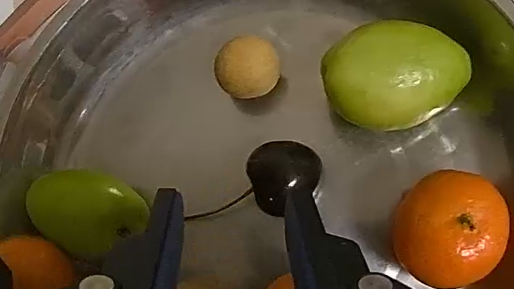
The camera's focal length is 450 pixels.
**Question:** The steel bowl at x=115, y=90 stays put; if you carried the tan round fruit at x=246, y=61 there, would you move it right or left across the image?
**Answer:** left

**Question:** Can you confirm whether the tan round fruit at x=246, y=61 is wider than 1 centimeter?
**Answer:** yes

